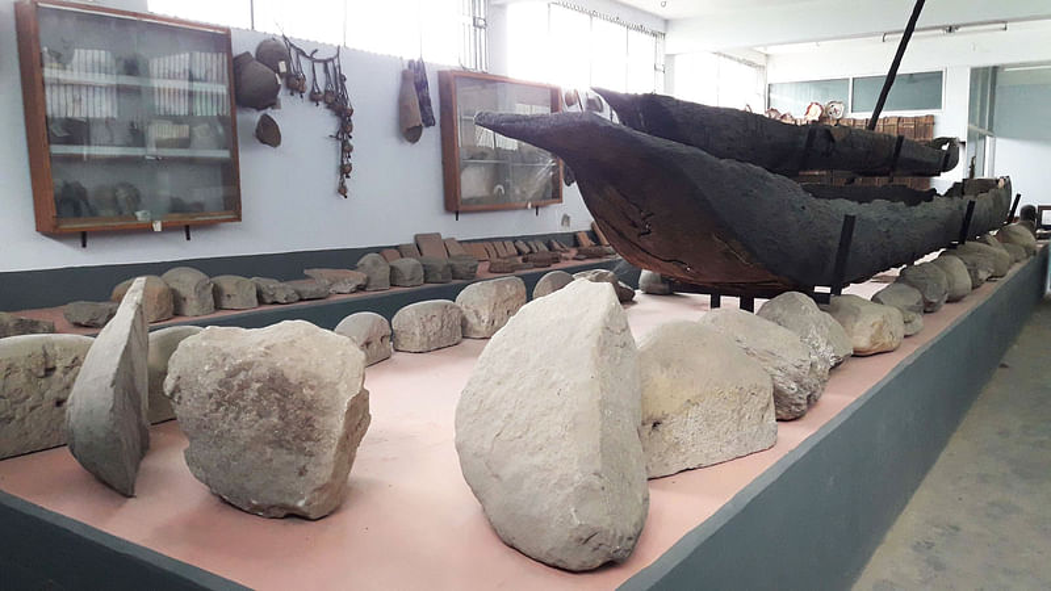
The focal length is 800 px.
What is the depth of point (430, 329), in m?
3.846
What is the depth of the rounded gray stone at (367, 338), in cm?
352.0
